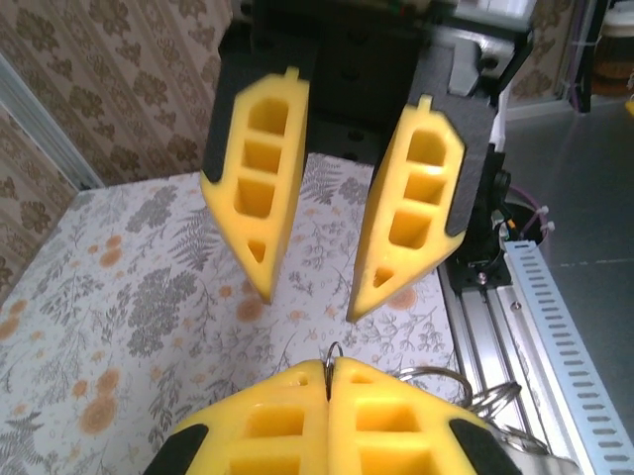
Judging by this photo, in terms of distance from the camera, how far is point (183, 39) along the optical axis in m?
0.66

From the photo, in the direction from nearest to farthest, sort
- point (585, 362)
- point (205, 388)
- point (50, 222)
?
point (585, 362)
point (205, 388)
point (50, 222)

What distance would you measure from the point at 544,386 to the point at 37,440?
22.89 inches

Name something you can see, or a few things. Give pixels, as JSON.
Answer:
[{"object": "keyring", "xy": [333, 349]}]

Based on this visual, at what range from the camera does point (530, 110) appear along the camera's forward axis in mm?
695

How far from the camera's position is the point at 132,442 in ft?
1.43

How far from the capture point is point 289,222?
0.12 meters

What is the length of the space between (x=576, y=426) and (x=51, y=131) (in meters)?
0.99

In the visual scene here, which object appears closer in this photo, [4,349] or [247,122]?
[247,122]

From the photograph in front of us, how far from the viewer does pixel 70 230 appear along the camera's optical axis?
748 mm

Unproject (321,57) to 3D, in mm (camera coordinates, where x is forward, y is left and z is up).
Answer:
(127, 0, 60)

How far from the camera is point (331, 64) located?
0.423 feet

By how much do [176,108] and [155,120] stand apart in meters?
0.06

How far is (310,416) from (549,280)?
0.49m

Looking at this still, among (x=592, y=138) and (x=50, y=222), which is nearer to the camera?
(x=592, y=138)

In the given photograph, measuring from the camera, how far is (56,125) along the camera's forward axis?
31.18 inches

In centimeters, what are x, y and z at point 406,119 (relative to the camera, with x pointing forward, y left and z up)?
(11.1, -2.5, 3.4)

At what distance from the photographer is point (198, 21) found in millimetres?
640
